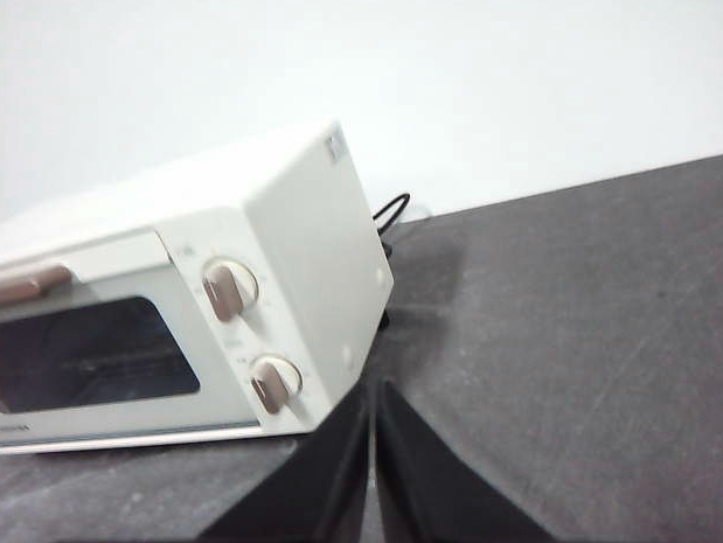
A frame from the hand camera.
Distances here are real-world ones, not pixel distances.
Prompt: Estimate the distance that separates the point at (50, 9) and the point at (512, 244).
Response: About 27.3 inches.

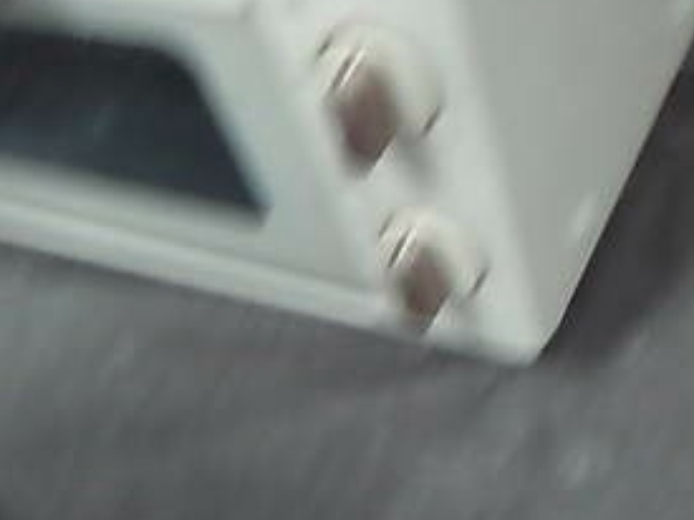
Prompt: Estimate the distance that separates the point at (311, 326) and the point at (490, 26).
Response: About 7.8 inches.

